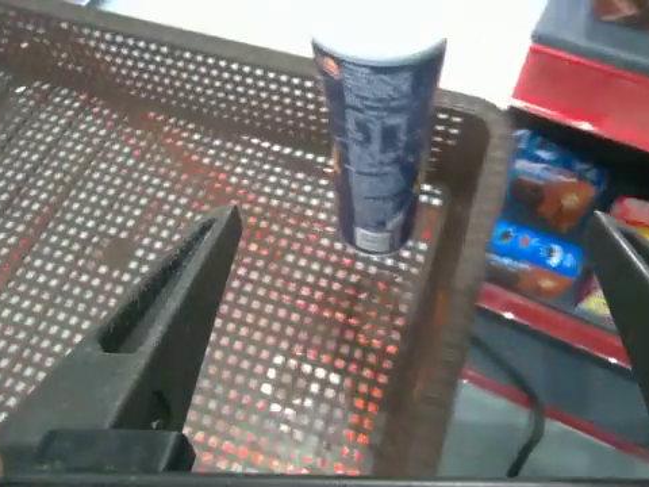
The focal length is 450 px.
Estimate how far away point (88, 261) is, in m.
0.357
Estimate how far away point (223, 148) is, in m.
0.400
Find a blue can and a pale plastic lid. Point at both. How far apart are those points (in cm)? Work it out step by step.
Blue can: pixel (379, 87), depth ≈ 18.6 cm
Pale plastic lid: pixel (379, 31), depth ≈ 17.5 cm
Offset across the image ≈ 1.8 cm
Depth offset = 18.6 - 17.5 = 1.1 cm
Straight-line distance = √(offset across the image² + depth offset²) = √(1.8² + 1.1²) = 2.1 cm
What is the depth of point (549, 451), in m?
1.028
